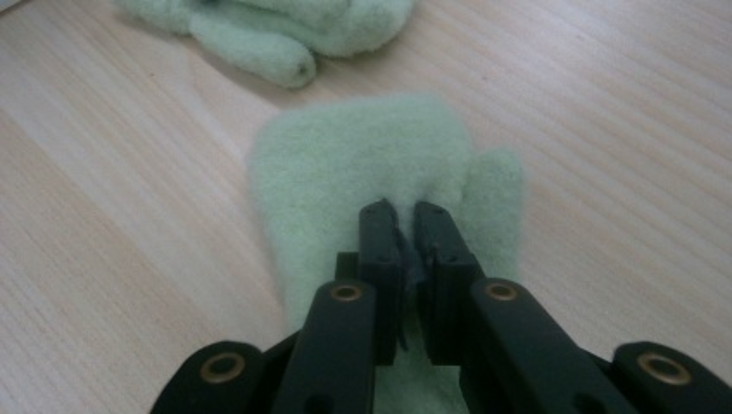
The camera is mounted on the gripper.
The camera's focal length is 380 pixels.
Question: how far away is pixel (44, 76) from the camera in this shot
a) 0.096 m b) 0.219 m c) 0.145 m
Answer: c

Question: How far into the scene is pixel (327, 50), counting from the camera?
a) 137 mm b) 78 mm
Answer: a

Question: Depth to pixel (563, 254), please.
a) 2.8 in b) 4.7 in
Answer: b

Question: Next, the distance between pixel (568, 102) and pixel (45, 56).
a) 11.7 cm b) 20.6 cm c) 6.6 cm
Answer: b

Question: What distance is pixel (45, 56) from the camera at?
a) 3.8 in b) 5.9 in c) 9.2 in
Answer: b

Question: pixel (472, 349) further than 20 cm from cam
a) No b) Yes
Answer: a

